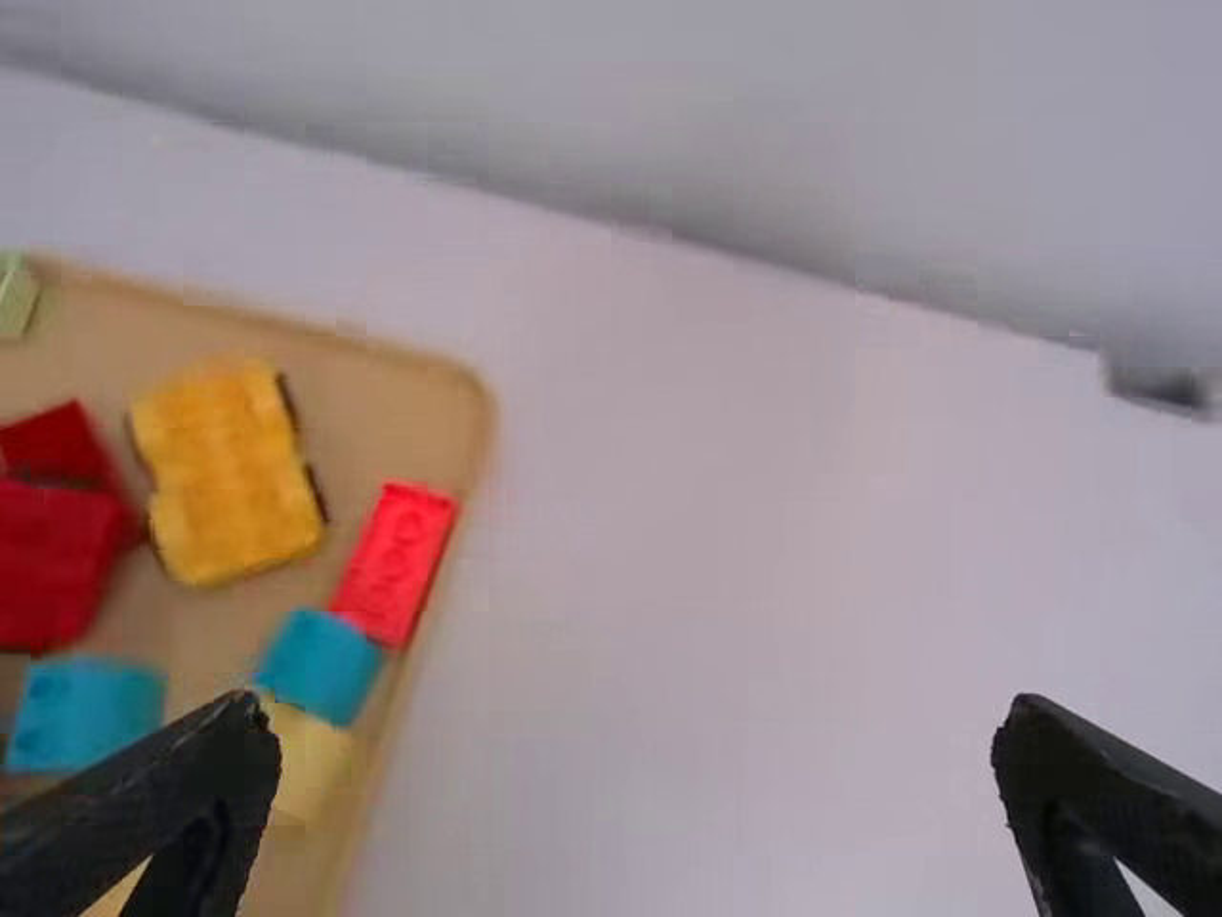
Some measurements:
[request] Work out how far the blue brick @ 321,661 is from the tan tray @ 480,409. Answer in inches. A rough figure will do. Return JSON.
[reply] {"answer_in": 6}
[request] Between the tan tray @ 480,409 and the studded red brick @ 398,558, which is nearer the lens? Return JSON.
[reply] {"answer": "studded red brick"}
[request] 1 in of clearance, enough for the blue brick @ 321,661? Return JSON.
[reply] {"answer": false}
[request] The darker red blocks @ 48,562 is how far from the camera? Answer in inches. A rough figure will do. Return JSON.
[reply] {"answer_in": 11}
